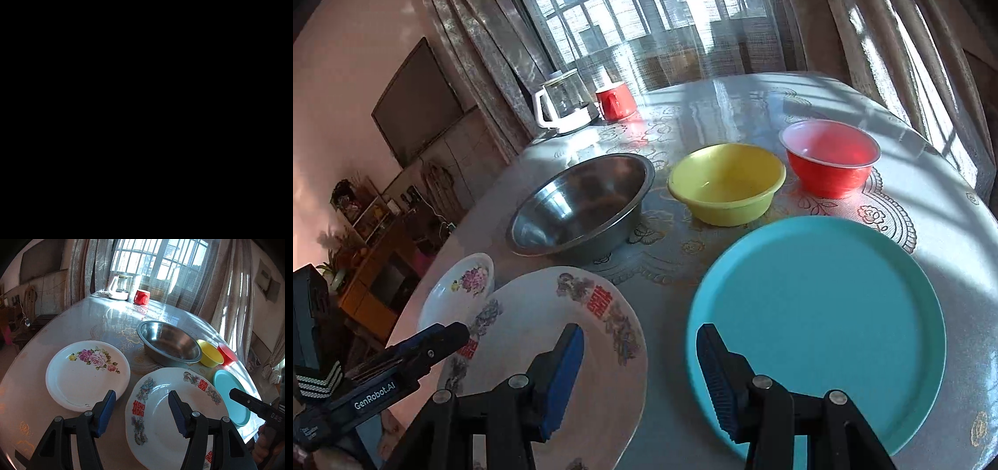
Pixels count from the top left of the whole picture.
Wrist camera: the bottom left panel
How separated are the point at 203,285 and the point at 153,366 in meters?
1.183

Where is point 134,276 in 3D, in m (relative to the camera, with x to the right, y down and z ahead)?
(-0.066, -0.836, 0.808)

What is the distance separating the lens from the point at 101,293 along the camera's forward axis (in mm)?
655

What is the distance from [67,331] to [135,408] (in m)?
0.296

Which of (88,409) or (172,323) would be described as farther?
(172,323)

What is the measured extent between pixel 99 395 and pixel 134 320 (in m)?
0.323

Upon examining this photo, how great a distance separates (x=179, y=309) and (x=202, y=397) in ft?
2.694

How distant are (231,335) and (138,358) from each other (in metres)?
1.128

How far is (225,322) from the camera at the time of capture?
2.608ft

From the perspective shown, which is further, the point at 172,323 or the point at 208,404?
the point at 172,323

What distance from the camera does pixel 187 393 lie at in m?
0.196

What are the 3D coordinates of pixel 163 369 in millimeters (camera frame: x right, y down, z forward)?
(39, 12, 191)

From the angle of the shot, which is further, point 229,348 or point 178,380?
point 229,348

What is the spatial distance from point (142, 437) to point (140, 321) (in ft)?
1.284

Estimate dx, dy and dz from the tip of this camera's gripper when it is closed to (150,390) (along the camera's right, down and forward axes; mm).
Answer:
(13, 9, 34)

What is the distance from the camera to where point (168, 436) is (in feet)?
0.446

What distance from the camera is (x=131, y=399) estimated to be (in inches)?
5.45

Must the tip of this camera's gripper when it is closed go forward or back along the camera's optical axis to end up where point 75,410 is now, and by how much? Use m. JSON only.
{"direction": "back", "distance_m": 0.018}

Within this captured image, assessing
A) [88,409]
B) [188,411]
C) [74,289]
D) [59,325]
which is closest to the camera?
[188,411]

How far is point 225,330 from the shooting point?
0.839 m

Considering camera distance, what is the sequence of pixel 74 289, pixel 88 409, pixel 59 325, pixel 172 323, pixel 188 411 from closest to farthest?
1. pixel 188 411
2. pixel 88 409
3. pixel 59 325
4. pixel 172 323
5. pixel 74 289

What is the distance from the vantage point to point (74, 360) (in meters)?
0.190

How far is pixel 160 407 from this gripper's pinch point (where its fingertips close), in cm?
6.1

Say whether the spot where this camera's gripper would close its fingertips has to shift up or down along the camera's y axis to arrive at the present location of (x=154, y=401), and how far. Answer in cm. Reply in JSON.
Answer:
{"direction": "down", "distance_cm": 2.7}

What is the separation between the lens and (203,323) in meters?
0.702

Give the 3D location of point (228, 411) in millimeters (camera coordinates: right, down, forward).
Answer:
(224, 124, 194)

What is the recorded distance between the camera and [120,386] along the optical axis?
0.168m
